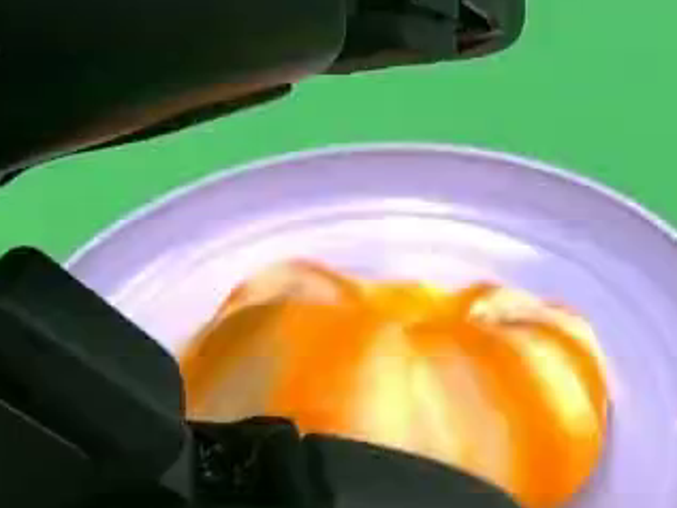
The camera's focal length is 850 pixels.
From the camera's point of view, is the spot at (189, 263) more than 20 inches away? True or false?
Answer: false
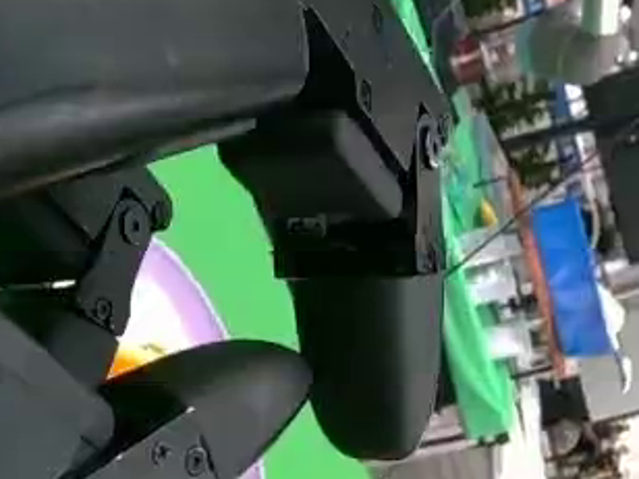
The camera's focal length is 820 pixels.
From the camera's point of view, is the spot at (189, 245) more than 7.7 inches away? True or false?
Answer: true
